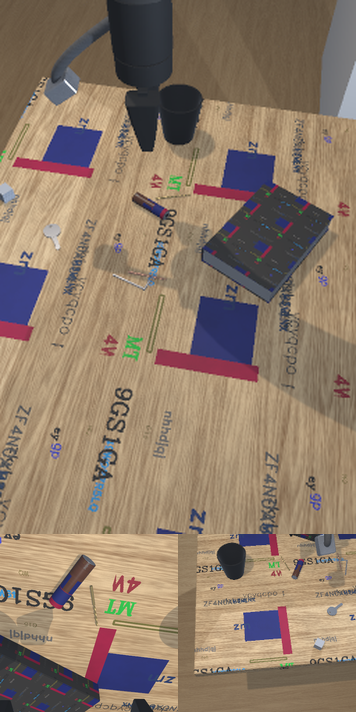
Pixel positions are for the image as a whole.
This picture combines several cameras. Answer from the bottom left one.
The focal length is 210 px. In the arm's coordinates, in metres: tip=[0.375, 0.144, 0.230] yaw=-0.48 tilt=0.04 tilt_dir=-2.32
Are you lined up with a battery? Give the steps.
Battery: pixel (72, 581)
Spot straight below the gripper: (72, 587)
Offset right in the picture ≈ -0.001 m
Offset up in the picture ≈ 0.006 m
Picture right, in the arm's axes = (cos(yaw), sin(yaw)) = (cos(-0.48), sin(-0.48)) = (0.887, -0.462)
Picture up, in the arm's axes = (-sin(yaw), cos(yaw)) = (0.462, 0.887)
Move = offset right × picture right + offset up × picture up = -0.001 × (0.887, -0.462) + 0.006 × (0.462, 0.887) = (0.002, 0.006) m
Goal = tip + move = (0.375, 0.144) + (0.002, 0.006) = (0.377, 0.150) m
Length of the move = √(0.002² + 0.006²) = 0.006 m
Lined up (within 0.02 m)? 0.006 < 0.02, so yes
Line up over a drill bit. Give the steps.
Drill bit: pixel (93, 604)
Spot straight below the gripper: (72, 587)
Offset right in the picture ≈ 0.026 m
Offset up in the picture ≈ -0.030 m
Picture right, in the arm's axes = (cos(yaw), sin(yaw)) = (cos(-0.48), sin(-0.48)) = (0.887, -0.462)
Picture up, in the arm's axes = (-sin(yaw), cos(yaw)) = (0.462, 0.887)
Move = offset right × picture right + offset up × picture up = 0.026 × (0.887, -0.462) + (-0.030) × (0.462, 0.887) = (0.009, -0.039) m
Goal = tip + move = (0.375, 0.144) + (0.009, -0.039) = (0.384, 0.105) m
Length of the move = √(0.009² + (-0.039)²) = 0.040 m
Already lined up (within 0.02 m)? 0.040 ≥ 0.02, so no
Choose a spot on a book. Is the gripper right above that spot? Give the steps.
Book: pixel (27, 682)
Spot straight below the gripper: (72, 587)
Offset right in the picture ≈ -0.066 m
Offset up in the picture ≈ -0.145 m
Picture right, in the arm's axes = (cos(yaw), sin(yaw)) = (cos(-0.48), sin(-0.48)) = (0.887, -0.462)
Picture up, in the arm's axes = (-sin(yaw), cos(yaw)) = (0.462, 0.887)
Move = offset right × picture right + offset up × picture up = -0.066 × (0.887, -0.462) + (-0.145) × (0.462, 0.887) = (-0.126, -0.098) m
Goal = tip + move = (0.375, 0.144) + (-0.126, -0.098) = (0.249, 0.046) m
Length of the move = √((-0.126)² + (-0.098)²) = 0.160 m
Lined up (within 0.02 m)? 0.160 ≥ 0.02, so no
